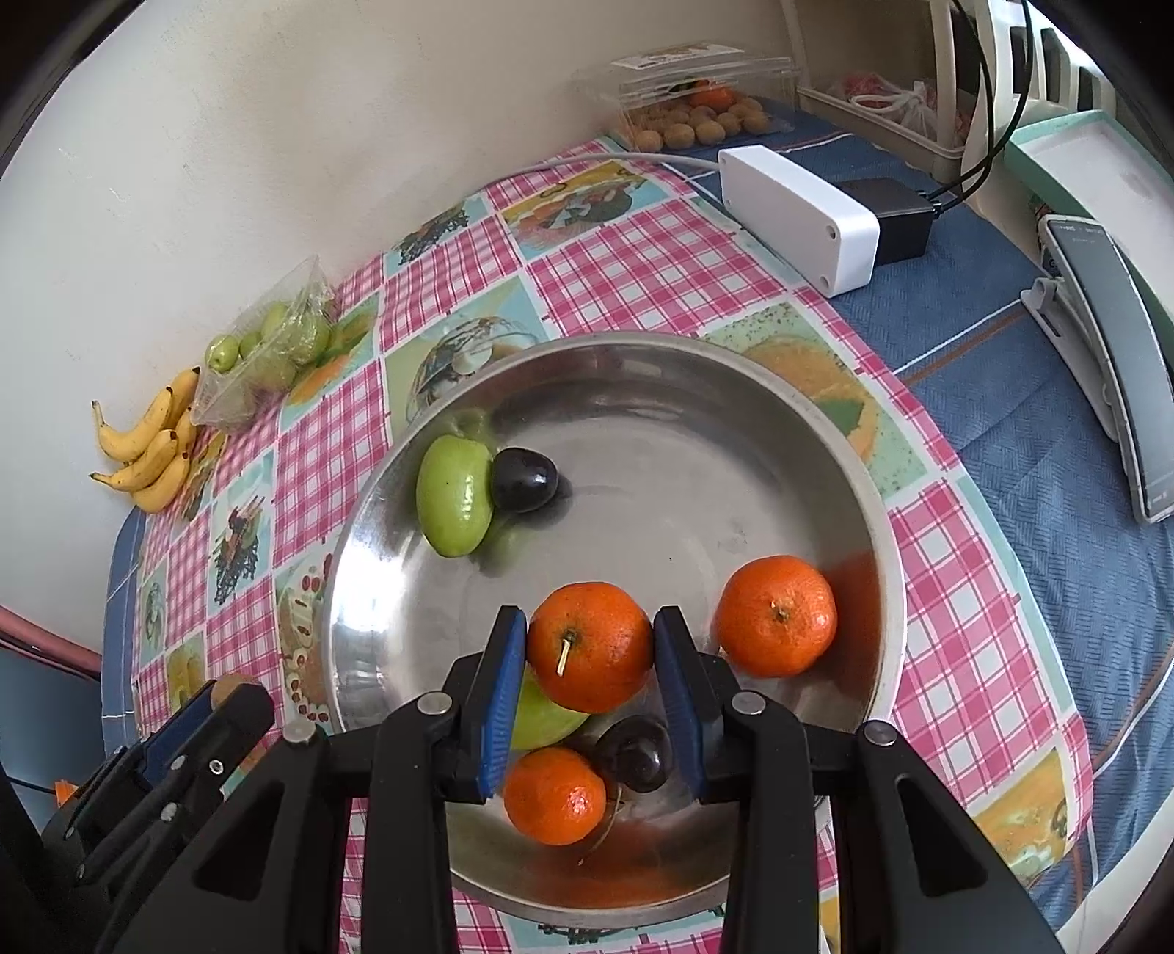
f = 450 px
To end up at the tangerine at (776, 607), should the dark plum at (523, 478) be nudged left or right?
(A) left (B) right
B
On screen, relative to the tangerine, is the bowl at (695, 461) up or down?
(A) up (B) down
A
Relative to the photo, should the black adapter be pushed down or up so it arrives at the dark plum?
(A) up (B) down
B
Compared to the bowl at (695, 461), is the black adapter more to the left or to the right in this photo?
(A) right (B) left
A
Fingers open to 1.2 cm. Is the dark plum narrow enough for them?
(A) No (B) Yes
A
